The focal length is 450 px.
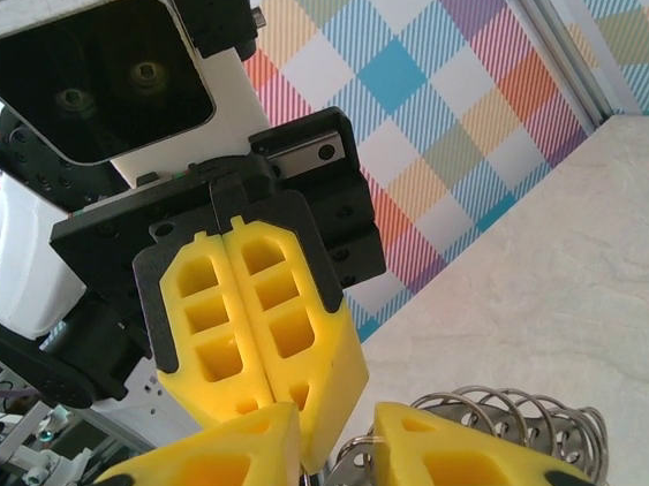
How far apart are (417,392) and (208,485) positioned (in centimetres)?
59.0

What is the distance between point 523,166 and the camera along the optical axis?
0.832m

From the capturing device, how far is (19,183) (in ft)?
0.854

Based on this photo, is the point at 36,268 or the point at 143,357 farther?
the point at 143,357

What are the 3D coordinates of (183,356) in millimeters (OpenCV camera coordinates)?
(-35, 28, 112)

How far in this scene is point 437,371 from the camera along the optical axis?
62.2 cm

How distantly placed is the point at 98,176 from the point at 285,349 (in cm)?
16.6

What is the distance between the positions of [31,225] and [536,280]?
1.902ft

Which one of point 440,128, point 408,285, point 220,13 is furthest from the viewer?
point 408,285

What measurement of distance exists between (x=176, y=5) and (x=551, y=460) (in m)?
0.116

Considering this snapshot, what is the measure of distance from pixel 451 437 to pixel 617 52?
813 mm

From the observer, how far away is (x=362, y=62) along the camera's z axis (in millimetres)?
729

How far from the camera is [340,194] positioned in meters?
0.161

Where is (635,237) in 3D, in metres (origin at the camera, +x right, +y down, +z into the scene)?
(0.381, -0.006, 0.547)

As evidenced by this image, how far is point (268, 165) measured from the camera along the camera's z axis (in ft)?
0.469

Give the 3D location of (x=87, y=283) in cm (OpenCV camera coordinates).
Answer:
(-7.8, 1.3, 14.8)

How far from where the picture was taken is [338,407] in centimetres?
11.1

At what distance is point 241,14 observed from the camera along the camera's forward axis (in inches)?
4.41

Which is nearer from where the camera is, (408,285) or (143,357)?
(143,357)

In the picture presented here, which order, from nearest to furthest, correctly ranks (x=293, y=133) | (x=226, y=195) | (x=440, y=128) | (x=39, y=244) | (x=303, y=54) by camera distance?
1. (x=226, y=195)
2. (x=293, y=133)
3. (x=39, y=244)
4. (x=303, y=54)
5. (x=440, y=128)

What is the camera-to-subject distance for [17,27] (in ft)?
0.289

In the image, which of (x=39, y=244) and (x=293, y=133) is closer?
(x=293, y=133)
